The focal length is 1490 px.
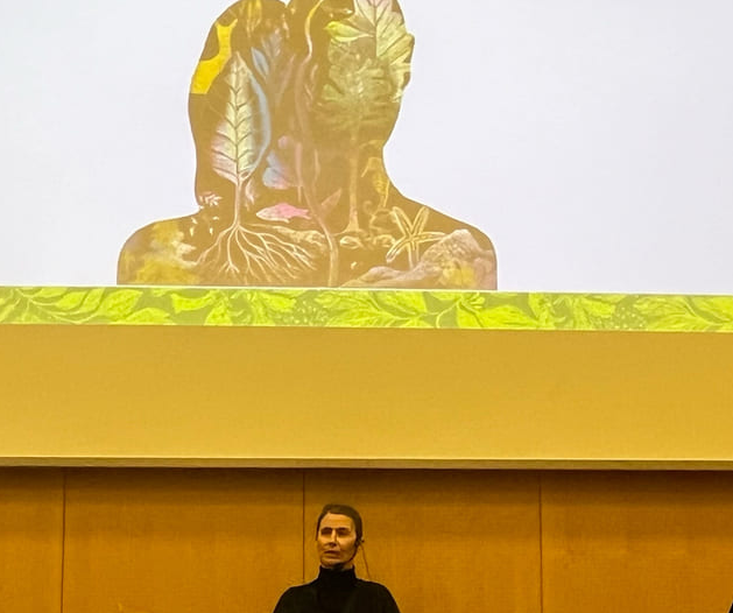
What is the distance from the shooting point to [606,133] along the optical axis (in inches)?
191

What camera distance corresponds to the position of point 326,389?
15.5ft

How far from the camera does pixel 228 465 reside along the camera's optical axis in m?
4.68

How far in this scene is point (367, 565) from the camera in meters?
4.72

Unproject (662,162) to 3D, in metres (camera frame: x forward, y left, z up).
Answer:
(4.85, -0.97, 0.47)

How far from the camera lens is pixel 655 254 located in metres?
4.80

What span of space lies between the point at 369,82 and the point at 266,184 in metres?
0.48

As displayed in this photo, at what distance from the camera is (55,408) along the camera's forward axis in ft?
15.4

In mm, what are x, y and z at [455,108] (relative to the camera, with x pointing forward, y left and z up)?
(4856, -288, 641)

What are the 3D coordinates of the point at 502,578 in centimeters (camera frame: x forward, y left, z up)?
(475, -44, -87)

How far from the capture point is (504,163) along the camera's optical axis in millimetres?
4826

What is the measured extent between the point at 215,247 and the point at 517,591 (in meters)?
1.47

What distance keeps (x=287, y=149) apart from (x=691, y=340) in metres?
1.45

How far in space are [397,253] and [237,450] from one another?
2.65 ft

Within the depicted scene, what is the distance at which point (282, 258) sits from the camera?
4770 mm

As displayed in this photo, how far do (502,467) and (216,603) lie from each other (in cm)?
100

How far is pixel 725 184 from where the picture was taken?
15.9 ft

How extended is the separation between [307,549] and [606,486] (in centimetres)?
99
